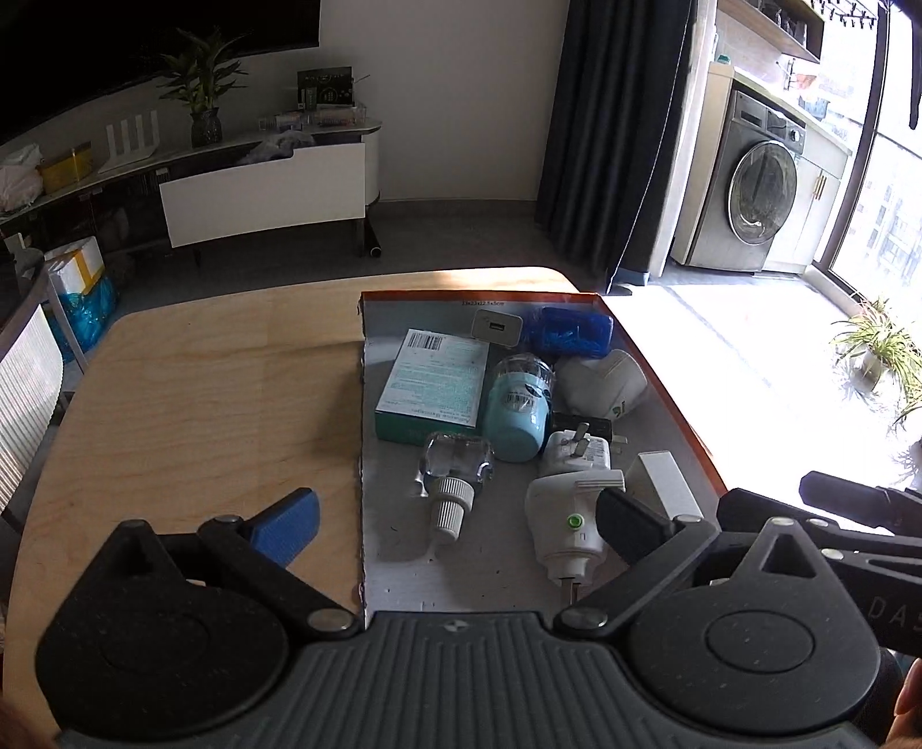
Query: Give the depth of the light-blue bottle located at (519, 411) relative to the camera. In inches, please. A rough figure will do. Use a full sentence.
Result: The z-distance from the camera to the light-blue bottle located at (519, 411) is 11in.
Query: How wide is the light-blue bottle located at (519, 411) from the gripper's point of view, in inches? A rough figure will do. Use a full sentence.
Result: The physical width of the light-blue bottle located at (519, 411) comes out to 2in.
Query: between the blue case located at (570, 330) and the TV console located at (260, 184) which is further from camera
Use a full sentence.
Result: In this photo, of the blue case located at (570, 330) and the TV console located at (260, 184), the more distant one is the TV console.
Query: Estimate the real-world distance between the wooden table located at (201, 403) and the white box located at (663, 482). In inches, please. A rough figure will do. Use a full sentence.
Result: The vector from the wooden table located at (201, 403) to the white box located at (663, 482) has a length of 14in.
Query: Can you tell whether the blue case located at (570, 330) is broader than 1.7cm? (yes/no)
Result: Yes
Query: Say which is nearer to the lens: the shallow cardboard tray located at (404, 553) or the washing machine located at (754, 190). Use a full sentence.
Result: Checking the shallow cardboard tray located at (404, 553) against the washing machine located at (754, 190), the one with less depth is the shallow cardboard tray.
